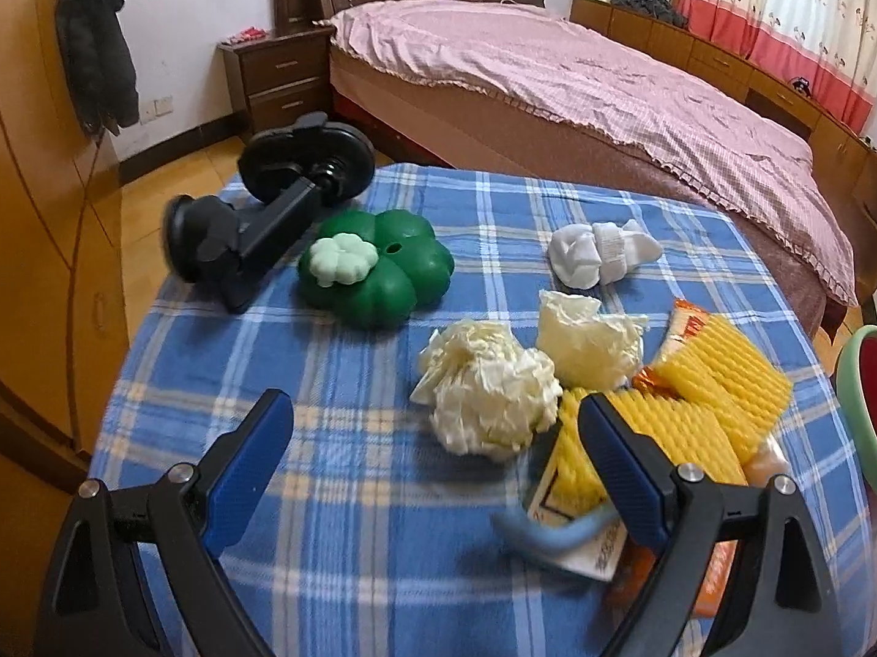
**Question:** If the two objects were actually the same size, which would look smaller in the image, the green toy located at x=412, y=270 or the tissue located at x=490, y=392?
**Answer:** the green toy

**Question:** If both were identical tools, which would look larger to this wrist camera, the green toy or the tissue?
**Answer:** the tissue

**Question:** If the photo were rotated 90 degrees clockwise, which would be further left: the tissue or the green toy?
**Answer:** the tissue

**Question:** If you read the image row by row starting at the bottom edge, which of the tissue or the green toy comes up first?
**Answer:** the tissue

